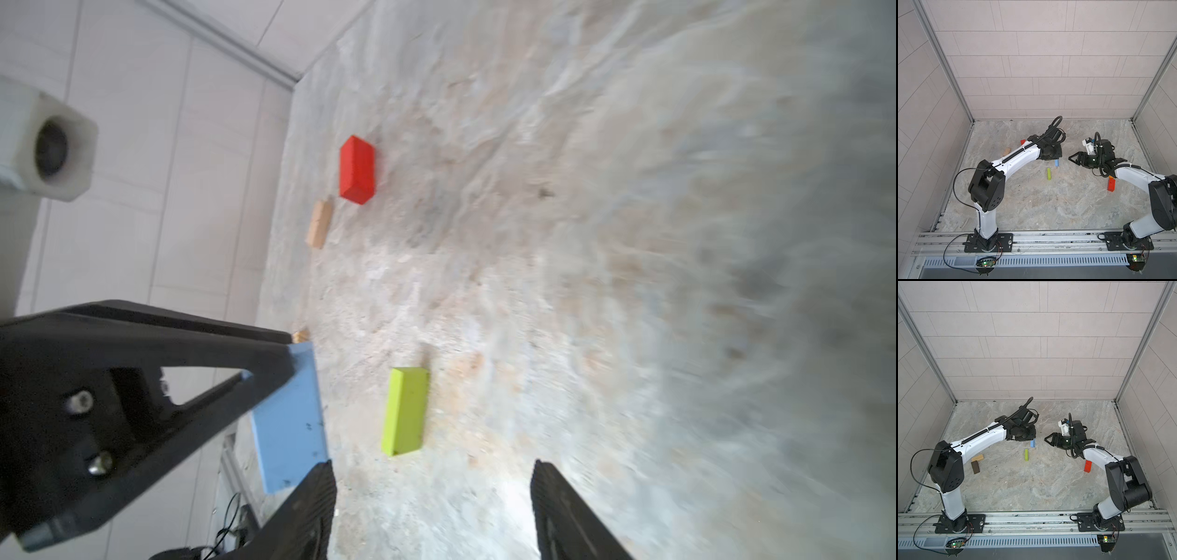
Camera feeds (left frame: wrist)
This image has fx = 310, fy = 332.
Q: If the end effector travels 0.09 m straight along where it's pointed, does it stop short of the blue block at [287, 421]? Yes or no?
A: no
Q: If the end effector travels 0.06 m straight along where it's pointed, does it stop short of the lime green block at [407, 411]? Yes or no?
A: yes
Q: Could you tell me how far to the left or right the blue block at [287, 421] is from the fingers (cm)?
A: left 6.3 cm
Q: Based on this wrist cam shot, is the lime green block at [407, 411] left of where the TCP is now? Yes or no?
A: yes
